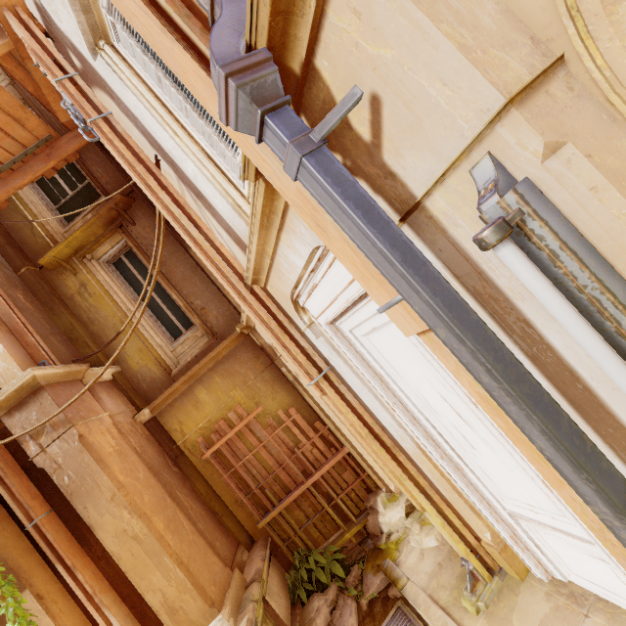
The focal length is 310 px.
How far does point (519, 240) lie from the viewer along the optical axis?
97 centimetres

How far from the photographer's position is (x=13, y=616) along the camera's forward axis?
3787 mm

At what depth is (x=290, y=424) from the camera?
6035 mm

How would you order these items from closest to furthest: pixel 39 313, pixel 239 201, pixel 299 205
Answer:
pixel 299 205
pixel 239 201
pixel 39 313

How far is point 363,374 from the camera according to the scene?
3.49 meters

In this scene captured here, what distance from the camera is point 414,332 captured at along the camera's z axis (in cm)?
157

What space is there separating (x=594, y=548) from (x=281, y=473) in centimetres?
470

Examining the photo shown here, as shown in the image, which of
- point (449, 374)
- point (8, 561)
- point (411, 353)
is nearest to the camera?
point (449, 374)

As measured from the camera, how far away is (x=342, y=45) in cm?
114

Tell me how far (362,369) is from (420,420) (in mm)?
798

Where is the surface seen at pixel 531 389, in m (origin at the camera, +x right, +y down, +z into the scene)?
(0.77, 0.27, 1.11)

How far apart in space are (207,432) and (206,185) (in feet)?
14.9

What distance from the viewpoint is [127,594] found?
4.44 meters

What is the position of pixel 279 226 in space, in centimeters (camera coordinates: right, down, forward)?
(-28, -71, 255)

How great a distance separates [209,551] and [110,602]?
1.32 meters

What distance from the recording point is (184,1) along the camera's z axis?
1.70m

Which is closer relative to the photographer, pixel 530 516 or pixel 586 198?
pixel 586 198

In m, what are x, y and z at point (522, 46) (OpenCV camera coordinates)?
(0.60, -0.76, 0.89)

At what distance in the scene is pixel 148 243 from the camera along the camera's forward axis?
6598 mm

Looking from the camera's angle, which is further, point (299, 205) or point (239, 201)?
point (239, 201)

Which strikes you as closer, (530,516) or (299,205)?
(299,205)

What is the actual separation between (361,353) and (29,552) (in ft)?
17.8

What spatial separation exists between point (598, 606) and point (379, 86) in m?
4.48
